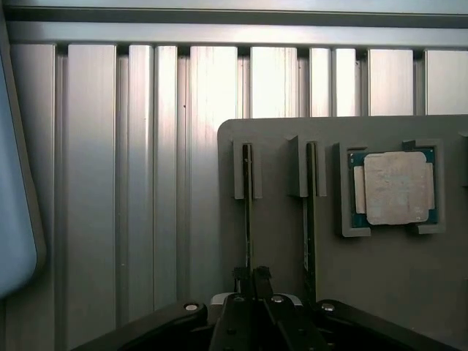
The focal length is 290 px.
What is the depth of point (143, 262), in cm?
18.8
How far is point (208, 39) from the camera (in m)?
0.192
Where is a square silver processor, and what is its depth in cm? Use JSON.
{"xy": [398, 195], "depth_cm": 17.2}
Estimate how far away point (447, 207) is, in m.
0.186
